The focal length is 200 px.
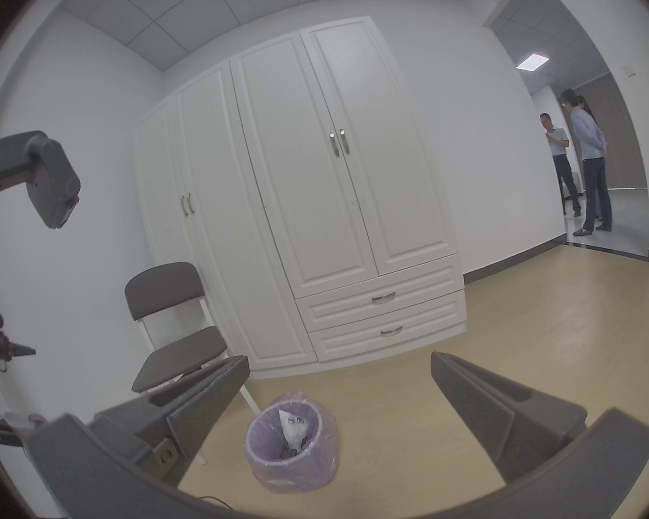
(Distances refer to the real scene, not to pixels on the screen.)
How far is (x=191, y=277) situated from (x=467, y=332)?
145.1 cm

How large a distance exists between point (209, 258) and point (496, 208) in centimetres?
197.7

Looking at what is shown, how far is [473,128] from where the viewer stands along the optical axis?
111.1 centimetres

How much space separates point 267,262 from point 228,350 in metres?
0.59

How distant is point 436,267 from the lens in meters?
0.82

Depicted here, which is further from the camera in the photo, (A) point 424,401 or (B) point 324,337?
(B) point 324,337

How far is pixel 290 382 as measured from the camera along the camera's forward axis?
96.6 centimetres

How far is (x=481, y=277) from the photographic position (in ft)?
4.31

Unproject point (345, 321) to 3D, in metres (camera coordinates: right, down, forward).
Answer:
(0.100, 0.293, 0.906)

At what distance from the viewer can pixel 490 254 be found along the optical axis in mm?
1277

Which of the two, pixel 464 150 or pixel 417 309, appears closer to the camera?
pixel 417 309

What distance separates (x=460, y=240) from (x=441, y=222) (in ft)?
2.33

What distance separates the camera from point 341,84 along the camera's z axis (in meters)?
0.71

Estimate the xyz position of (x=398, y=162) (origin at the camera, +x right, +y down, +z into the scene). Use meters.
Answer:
(0.311, -0.414, 0.754)

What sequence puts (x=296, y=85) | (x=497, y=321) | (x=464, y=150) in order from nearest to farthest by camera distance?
(x=296, y=85) → (x=497, y=321) → (x=464, y=150)

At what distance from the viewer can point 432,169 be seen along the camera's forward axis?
2.435 feet

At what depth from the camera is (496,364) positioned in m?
0.59

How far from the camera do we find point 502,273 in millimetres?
1252

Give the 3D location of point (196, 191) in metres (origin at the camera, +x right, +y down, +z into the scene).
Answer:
(-0.639, -0.338, 0.862)

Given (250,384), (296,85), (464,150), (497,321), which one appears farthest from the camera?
(464,150)

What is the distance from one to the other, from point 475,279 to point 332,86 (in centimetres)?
162.7

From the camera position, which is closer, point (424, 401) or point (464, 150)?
point (424, 401)

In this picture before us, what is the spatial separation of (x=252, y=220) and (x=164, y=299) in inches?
22.83
